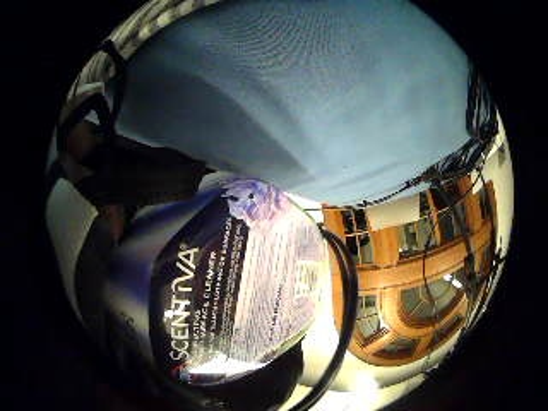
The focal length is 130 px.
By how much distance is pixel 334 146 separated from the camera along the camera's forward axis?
0.104 m

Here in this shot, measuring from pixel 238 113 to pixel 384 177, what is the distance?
214 millimetres

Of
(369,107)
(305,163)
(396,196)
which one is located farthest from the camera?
(396,196)

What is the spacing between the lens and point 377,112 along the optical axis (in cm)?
6.4

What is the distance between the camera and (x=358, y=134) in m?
0.088

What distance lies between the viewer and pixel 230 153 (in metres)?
0.109

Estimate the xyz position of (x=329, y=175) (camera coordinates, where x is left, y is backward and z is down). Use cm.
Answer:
(-6.6, -15.8, -2.9)

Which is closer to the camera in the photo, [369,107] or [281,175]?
[369,107]

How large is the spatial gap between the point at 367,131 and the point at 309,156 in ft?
0.188

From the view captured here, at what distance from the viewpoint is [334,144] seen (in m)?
0.102

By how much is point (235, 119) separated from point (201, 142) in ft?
0.129

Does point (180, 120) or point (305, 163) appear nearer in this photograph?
point (180, 120)

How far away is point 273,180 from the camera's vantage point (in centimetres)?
16.9

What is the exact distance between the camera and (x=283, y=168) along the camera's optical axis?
0.140 meters

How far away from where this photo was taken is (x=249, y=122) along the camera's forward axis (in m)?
0.078

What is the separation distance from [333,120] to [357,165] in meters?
0.079

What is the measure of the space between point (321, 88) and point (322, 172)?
10.2 centimetres

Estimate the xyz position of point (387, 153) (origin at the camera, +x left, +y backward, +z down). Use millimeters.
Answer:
(-119, -108, -49)

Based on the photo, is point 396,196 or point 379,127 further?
point 396,196

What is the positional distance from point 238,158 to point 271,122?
5.2cm

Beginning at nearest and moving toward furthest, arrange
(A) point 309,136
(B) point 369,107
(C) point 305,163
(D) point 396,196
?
(B) point 369,107, (A) point 309,136, (C) point 305,163, (D) point 396,196

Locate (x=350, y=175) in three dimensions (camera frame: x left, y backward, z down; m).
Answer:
(-0.097, -0.159, -0.030)

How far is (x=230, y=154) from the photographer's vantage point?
4.39 inches
